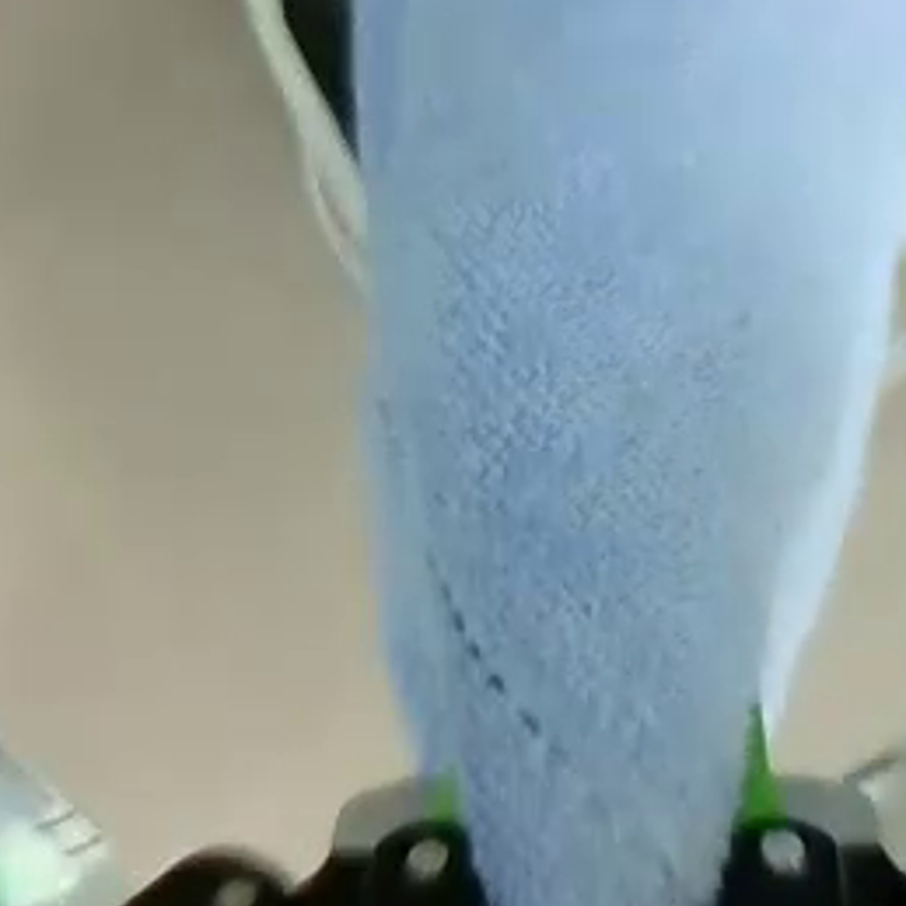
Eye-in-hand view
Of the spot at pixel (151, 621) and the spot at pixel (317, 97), the spot at pixel (151, 621) is lower.
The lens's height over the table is 0.465 meters.
